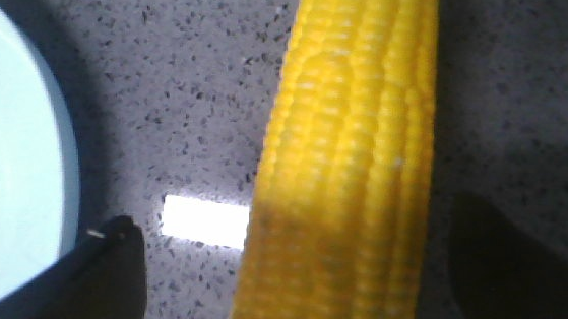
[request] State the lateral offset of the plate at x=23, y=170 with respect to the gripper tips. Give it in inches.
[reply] 4.1 inches left
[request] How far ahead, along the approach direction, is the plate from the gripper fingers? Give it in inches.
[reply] 2.8 inches
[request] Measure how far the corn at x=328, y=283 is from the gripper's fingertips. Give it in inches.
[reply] 0.4 inches
